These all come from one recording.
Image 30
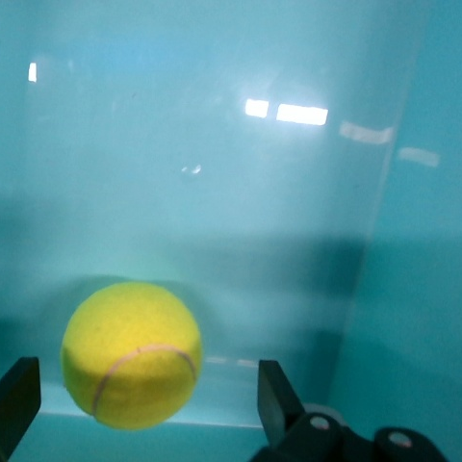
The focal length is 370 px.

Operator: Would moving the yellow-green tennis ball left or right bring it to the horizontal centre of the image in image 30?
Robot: right
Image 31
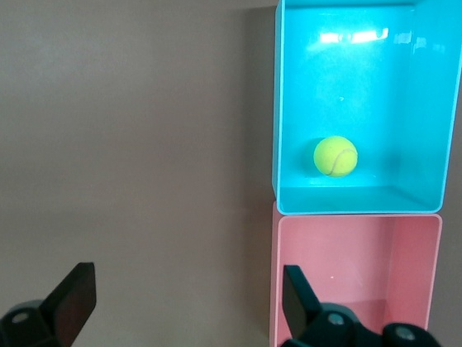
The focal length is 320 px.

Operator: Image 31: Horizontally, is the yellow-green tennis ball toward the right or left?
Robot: right
